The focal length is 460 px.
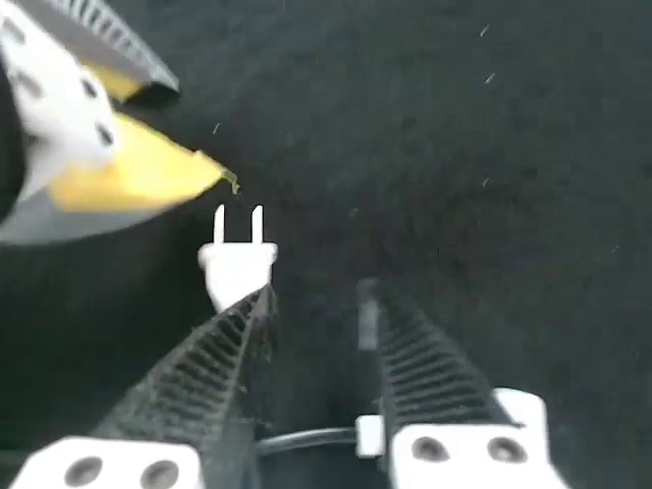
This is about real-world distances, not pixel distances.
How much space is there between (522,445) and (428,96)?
14.1 cm

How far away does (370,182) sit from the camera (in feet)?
0.564

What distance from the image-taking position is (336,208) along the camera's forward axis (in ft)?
0.552

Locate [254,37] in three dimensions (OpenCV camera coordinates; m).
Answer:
(-0.025, -0.077, 0.177)

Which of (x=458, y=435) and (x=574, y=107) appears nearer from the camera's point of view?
(x=458, y=435)

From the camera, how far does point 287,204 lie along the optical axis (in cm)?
16.6

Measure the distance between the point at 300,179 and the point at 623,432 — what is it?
0.149m

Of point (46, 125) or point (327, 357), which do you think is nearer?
point (46, 125)

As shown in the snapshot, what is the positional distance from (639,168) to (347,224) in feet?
0.411

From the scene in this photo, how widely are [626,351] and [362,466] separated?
0.108 meters

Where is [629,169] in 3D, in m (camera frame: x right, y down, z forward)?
(0.126, -0.028, 0.190)

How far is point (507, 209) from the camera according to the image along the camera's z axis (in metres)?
0.178

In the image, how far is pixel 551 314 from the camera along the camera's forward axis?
172mm

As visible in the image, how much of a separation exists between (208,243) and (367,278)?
0.187 feet

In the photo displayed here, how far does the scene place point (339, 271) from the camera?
164mm

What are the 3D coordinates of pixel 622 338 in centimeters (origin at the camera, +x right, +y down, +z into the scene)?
(11.4, 3.8, 17.4)

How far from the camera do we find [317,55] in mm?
180

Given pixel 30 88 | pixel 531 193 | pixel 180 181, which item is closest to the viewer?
pixel 30 88

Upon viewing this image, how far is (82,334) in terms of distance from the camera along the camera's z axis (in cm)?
14.8

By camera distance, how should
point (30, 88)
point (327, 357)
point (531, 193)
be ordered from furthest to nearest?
point (531, 193) → point (327, 357) → point (30, 88)

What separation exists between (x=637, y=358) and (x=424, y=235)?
0.093 meters

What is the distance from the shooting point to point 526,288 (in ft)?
0.566

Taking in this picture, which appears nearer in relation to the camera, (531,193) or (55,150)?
(55,150)
